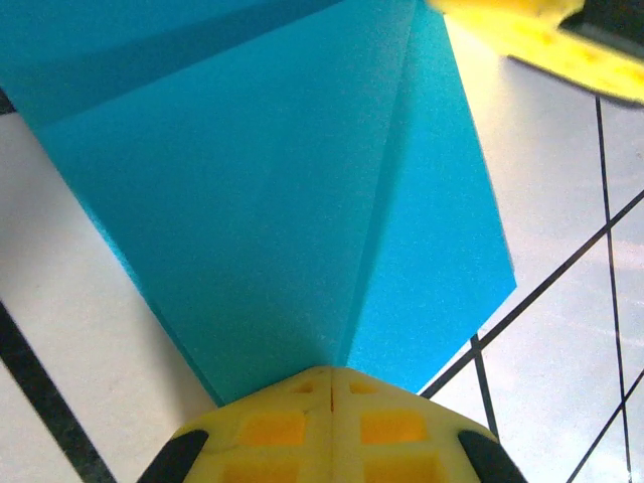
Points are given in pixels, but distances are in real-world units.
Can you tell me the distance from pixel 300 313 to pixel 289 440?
0.085 ft

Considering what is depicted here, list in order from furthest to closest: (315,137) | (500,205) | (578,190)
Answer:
(578,190) > (500,205) > (315,137)

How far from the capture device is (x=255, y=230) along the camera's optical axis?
80mm

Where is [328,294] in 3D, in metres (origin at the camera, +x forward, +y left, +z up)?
(0.092, -0.002, -0.012)

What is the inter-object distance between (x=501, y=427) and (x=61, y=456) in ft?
0.45

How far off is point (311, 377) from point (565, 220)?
124 mm

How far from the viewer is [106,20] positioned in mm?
63

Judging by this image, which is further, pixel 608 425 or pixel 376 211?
pixel 608 425

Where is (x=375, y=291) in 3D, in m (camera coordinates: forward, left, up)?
(0.100, -0.014, -0.012)

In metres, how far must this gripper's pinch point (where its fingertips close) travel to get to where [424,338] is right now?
0.04

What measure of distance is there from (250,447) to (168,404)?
23mm

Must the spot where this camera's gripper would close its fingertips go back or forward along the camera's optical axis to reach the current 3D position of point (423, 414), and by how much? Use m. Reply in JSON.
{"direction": "back", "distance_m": 0.024}

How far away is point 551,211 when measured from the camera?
0.482 feet

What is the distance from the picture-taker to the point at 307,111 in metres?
0.08

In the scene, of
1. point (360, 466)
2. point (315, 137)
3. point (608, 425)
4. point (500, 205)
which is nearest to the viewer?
point (360, 466)

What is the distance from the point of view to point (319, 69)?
0.276 feet

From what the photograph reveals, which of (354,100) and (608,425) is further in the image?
(608,425)

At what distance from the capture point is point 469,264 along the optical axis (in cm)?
12.1

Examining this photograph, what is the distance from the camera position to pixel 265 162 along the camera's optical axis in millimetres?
80

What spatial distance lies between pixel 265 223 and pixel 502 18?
0.07 m

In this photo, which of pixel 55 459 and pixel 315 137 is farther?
pixel 315 137

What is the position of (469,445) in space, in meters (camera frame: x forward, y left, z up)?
(0.060, -0.023, -0.031)

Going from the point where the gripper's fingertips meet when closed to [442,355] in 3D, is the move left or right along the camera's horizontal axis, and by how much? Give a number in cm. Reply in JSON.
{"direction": "right", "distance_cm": 3.5}

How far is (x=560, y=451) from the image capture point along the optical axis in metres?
0.17

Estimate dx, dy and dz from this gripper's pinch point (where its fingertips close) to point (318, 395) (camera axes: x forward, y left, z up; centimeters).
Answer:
(-1.7, 0.2, 0.5)

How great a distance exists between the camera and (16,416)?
0.06 m

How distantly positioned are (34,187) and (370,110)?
2.70 inches
